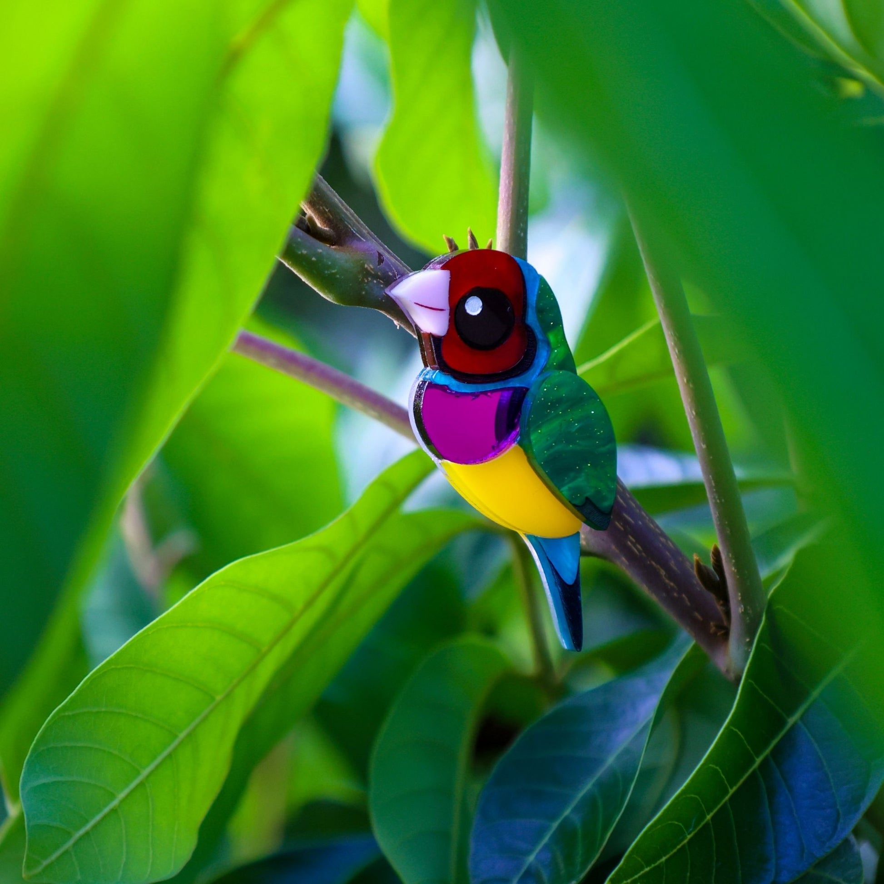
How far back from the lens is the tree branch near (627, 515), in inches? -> 8.1
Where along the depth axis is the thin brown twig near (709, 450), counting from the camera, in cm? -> 19.8
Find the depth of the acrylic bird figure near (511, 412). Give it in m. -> 0.187
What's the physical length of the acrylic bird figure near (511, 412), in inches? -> 2.5
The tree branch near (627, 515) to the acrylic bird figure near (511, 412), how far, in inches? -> 1.2
